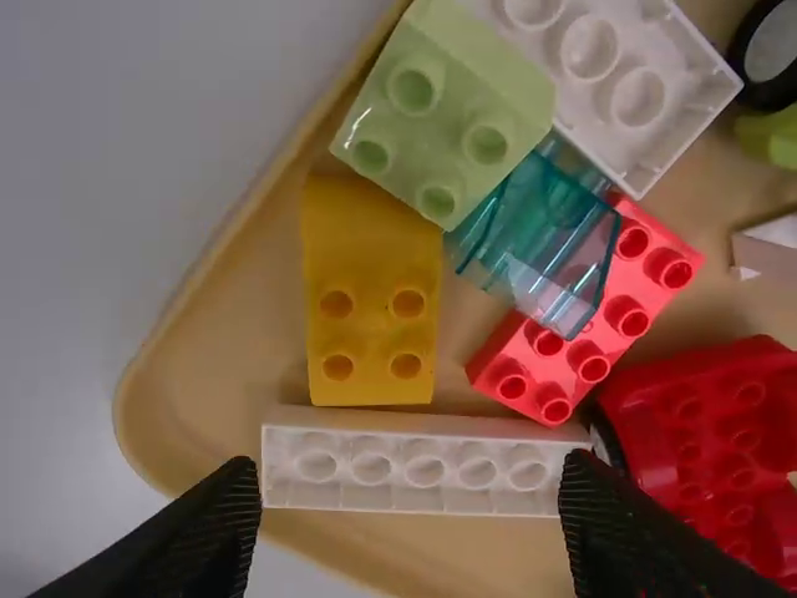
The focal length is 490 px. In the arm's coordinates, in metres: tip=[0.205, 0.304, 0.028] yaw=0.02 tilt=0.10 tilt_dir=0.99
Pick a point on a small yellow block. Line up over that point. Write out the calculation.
Small yellow block: pixel (371, 252)
Spot straight below the gripper: (402, 380)
Offset right in the picture: about -0.007 m
Offset up in the picture: about 0.035 m
Picture right, in the arm's axes = (cos(yaw), sin(yaw)) = (cos(0.02), sin(0.02)) = (1.000, 0.020)
Picture up, in the arm's axes = (-sin(yaw), cos(yaw)) = (-0.020, 1.000)
Move = offset right * picture right + offset up * picture up = -0.007 * (1.000, 0.020) + 0.035 * (-0.020, 1.000) = (-0.008, 0.035) m
Goal = tip + move = (0.205, 0.304) + (-0.008, 0.035) = (0.197, 0.339) m
Distance to move = sqrt((-0.008)^2 + 0.035^2) = 0.036 m
Already lined up (within 0.02 m)? 0.036 >= 0.02, so no
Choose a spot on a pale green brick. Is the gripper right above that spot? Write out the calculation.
Pale green brick: pixel (450, 109)
Spot straight below the gripper: (402, 380)
Offset right in the picture: about 0.009 m
Offset up in the picture: about 0.067 m
Picture right, in the arm's axes = (cos(yaw), sin(yaw)) = (cos(0.02), sin(0.02)) = (1.000, 0.020)
Picture up, in the arm's axes = (-sin(yaw), cos(yaw)) = (-0.020, 1.000)
Move = offset right * picture right + offset up * picture up = 0.009 * (1.000, 0.020) + 0.067 * (-0.020, 1.000) = (0.008, 0.067) m
Goal = tip + move = (0.205, 0.304) + (0.008, 0.067) = (0.213, 0.371) m
Distance to move = sqrt(0.008^2 + 0.067^2) = 0.067 m
Lined up (within 0.02 m)? 0.067 >= 0.02, so no
